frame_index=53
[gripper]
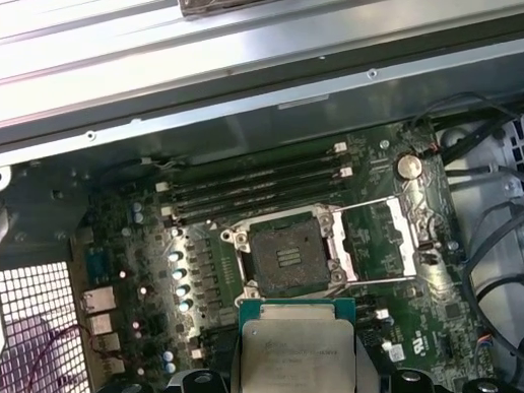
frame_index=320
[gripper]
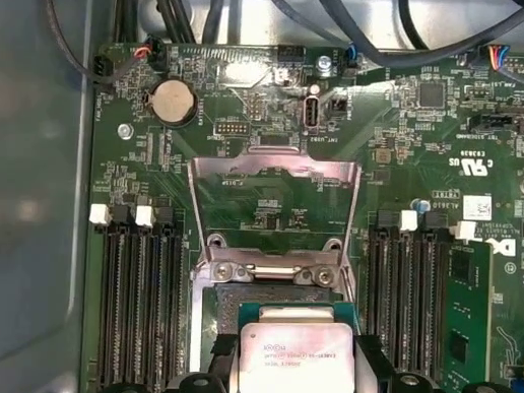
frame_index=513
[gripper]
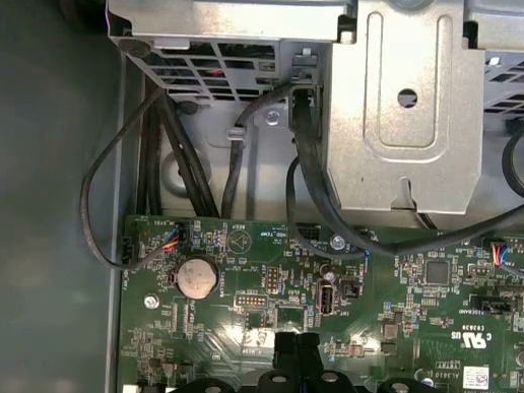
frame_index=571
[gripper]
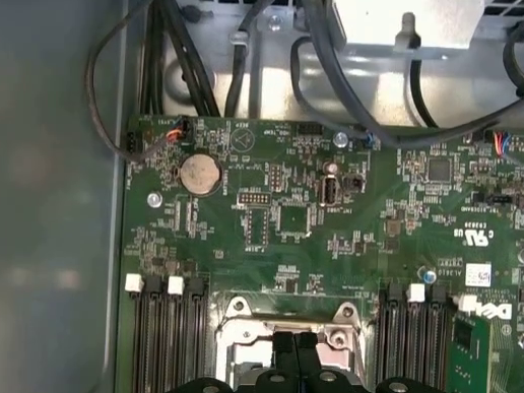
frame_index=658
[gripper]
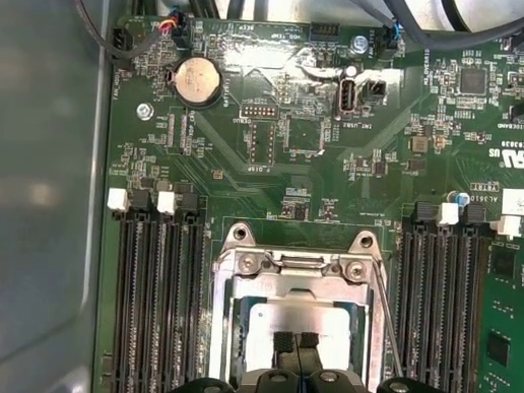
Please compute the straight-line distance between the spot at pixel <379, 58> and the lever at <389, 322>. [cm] 11.7 centimetres
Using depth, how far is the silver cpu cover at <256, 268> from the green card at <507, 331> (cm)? 10.2 centimetres
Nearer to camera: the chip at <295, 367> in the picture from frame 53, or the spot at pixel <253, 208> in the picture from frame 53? the chip at <295, 367> in the picture from frame 53
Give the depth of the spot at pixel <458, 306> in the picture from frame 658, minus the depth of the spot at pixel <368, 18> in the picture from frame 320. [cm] -3.4 centimetres
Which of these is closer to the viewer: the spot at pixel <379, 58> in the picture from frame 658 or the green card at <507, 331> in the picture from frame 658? the green card at <507, 331> in the picture from frame 658
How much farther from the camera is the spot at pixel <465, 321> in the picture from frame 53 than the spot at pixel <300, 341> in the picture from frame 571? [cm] 18.0 centimetres
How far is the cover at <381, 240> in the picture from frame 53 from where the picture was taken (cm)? 33.1 centimetres
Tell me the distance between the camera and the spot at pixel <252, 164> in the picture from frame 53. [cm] 33.9 centimetres
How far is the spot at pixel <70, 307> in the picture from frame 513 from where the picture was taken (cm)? 16.6 centimetres
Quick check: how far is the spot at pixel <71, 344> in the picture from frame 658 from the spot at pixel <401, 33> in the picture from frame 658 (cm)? 19.5 centimetres
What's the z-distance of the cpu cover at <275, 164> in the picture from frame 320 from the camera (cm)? 18.8 centimetres
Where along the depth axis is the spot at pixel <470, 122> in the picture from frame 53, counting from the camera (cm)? 34.8 centimetres
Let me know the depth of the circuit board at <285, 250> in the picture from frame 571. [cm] 20.7 centimetres
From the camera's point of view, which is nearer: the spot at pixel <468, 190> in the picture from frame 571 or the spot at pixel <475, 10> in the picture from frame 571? the spot at pixel <475, 10> in the picture from frame 571
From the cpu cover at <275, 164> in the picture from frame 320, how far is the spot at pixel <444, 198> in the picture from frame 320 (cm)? 8.1 centimetres
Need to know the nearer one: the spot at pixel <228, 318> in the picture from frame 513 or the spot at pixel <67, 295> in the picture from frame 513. the spot at pixel <67, 295> in the picture from frame 513
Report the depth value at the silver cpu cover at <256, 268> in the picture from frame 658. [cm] 17.3 centimetres
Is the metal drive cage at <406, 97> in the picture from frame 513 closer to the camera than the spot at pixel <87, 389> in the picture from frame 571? yes
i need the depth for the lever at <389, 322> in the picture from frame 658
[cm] 17.4 centimetres
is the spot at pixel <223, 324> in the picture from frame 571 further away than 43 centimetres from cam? no
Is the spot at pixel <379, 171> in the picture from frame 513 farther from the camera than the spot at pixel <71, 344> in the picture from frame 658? no
